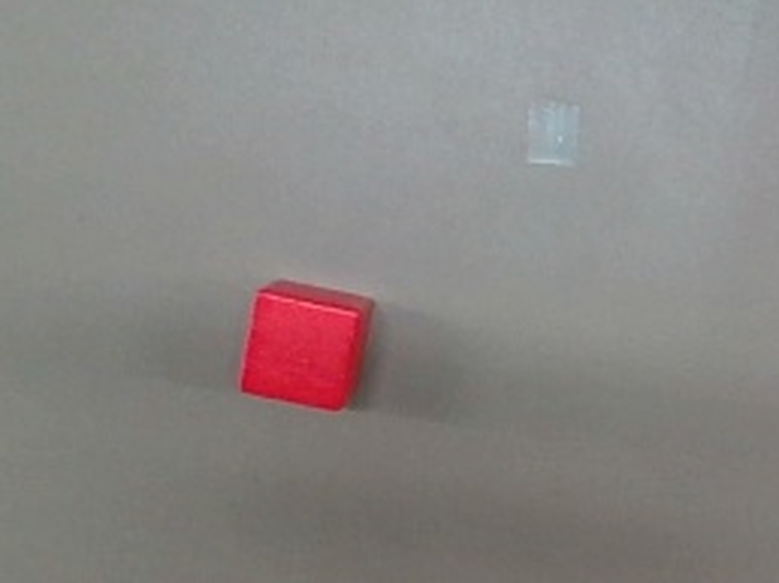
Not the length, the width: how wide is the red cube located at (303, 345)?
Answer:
5.7 cm
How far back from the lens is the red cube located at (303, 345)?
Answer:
54.2 cm
